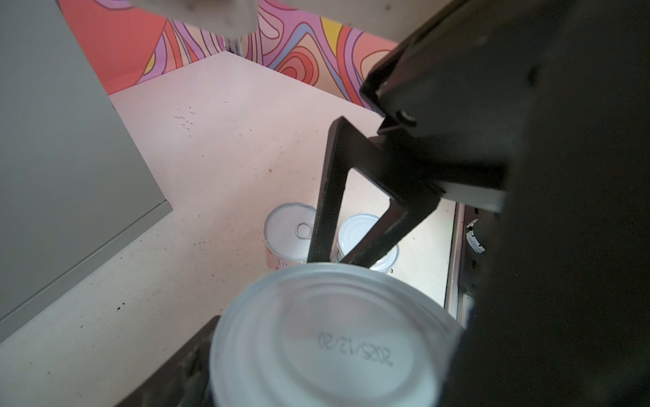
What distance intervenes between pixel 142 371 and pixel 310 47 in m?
0.685

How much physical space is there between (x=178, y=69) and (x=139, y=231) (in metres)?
0.455

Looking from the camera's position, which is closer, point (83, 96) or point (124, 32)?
point (83, 96)

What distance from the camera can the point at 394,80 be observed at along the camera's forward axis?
6.6 centimetres

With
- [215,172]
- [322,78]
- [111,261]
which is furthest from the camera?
[322,78]

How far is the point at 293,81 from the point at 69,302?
57.7 centimetres

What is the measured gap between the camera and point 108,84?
479 mm

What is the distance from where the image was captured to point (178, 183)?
0.355 meters

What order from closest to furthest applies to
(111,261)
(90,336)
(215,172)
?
(90,336)
(111,261)
(215,172)

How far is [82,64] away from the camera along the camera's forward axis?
0.600 ft

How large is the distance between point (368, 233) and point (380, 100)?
0.221 feet

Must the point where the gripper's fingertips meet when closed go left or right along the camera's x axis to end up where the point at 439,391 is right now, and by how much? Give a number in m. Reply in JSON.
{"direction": "right", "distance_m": 0.028}

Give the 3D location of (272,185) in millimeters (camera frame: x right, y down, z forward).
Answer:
(-93, -21, 383)

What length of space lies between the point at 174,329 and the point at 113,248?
0.124 m

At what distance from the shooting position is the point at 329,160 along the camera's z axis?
0.104 m

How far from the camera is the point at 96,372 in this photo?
21.2 centimetres

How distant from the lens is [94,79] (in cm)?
19.3

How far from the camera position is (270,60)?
70.0 cm

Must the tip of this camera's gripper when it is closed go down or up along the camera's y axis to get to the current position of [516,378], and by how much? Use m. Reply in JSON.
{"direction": "up", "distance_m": 0.034}

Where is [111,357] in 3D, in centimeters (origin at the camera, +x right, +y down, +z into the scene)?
(-20.9, 14.3, 22.0)

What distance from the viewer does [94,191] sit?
0.230 meters

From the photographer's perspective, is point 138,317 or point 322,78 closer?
point 138,317

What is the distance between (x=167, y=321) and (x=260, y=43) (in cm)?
70.8

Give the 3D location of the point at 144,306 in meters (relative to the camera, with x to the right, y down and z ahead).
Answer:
(-0.202, 0.110, 0.250)

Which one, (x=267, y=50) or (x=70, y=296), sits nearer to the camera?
(x=70, y=296)

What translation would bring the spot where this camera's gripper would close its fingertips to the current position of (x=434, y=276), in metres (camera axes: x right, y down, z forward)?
(0.153, 0.051, 0.230)

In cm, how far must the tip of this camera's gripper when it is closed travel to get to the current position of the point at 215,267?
24.1
